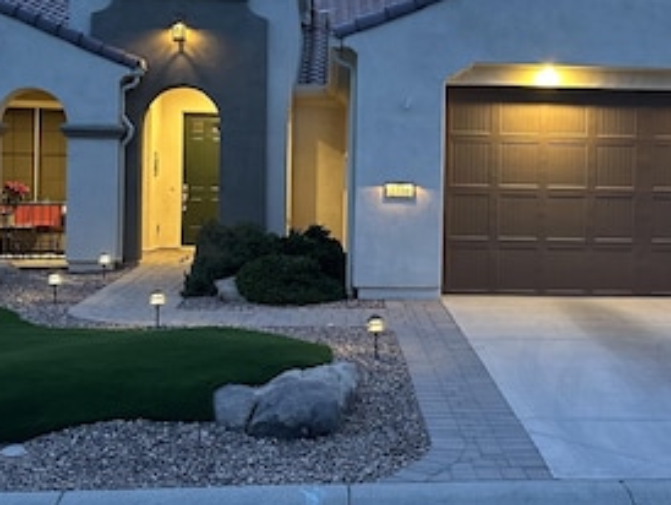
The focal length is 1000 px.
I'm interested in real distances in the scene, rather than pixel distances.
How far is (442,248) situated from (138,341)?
5.10 meters

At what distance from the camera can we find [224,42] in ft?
56.0

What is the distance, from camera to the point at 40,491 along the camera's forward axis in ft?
19.9

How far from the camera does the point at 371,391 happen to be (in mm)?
8102

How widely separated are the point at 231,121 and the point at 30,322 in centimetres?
660

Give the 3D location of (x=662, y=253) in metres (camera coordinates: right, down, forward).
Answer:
(4.40, 0.02, 13.15)

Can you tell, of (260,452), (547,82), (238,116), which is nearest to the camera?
(260,452)

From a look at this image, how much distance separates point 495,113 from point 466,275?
2.19 m

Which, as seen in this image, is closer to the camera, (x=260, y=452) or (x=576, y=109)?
(x=260, y=452)

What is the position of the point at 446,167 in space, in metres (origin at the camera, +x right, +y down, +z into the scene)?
(1.48, -1.12, 13.15)

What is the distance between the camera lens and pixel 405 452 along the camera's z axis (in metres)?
6.59

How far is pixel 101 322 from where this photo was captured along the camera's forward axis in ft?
37.6

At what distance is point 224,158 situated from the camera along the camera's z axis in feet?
56.5

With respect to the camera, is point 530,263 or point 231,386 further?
point 530,263

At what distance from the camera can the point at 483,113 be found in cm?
1313

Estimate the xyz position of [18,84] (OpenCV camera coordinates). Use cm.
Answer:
(-471, -253, 1542)

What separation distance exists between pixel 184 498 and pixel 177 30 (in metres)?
12.3

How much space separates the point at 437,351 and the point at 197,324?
284 cm

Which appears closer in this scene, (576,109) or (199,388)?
(199,388)

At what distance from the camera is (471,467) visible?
247 inches

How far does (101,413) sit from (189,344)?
61.8 inches

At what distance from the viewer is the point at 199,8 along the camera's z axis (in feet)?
55.9

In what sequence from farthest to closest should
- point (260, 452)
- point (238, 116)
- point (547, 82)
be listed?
point (238, 116) → point (547, 82) → point (260, 452)
